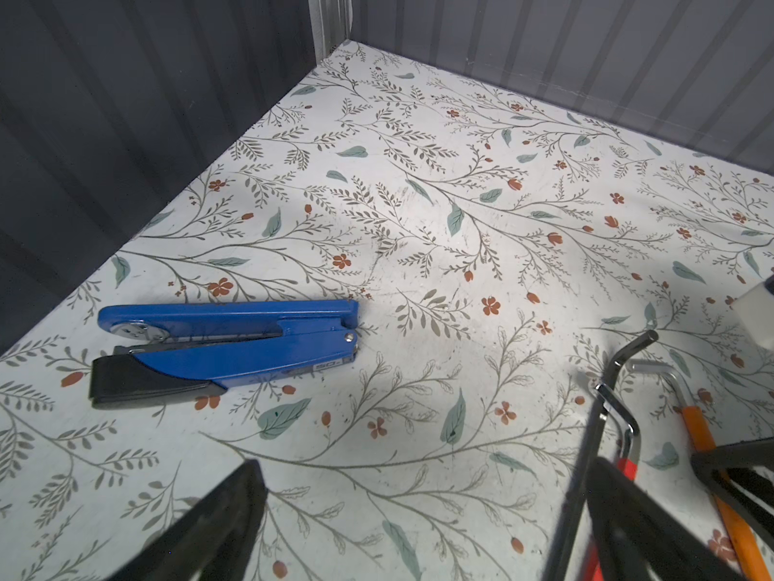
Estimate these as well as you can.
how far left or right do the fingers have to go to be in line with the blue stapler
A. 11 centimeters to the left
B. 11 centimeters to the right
A. 11 centimeters to the left
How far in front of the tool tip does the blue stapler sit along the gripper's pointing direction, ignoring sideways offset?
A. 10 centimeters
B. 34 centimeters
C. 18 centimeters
A. 10 centimeters
